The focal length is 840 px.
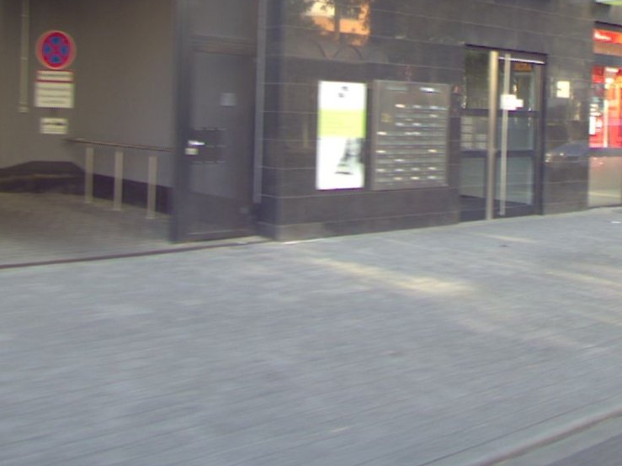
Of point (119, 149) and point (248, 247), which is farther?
point (119, 149)

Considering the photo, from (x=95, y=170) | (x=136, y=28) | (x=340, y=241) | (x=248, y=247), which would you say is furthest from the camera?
(x=95, y=170)

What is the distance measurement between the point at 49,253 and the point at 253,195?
2.42 meters

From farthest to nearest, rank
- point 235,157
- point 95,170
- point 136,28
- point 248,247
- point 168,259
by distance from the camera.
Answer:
1. point 95,170
2. point 136,28
3. point 235,157
4. point 248,247
5. point 168,259

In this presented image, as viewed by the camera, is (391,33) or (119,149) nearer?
(391,33)

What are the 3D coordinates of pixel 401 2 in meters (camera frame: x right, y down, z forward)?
(1.11, -2.72, 10.03)

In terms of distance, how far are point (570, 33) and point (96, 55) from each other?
7256 millimetres

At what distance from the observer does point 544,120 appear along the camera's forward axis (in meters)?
12.2

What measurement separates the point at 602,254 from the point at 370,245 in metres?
2.51

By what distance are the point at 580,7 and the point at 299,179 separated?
227 inches

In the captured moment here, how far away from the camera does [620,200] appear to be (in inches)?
540

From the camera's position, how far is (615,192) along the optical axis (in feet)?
50.8

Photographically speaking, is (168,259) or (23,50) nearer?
(168,259)

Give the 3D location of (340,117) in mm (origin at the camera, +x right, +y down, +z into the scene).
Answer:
(350, -1306, 9693)

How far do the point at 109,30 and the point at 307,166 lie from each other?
15.6ft

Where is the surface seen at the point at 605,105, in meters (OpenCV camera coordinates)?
(4.96, -2.05, 13.63)

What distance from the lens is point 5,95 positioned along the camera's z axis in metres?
13.5

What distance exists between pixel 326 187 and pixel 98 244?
2592mm

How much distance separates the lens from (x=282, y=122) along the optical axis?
920 centimetres

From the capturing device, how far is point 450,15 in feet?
34.7

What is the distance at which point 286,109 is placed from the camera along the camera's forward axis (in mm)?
9226

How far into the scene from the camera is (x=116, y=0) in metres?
12.3

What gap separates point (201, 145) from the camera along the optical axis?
9120 millimetres
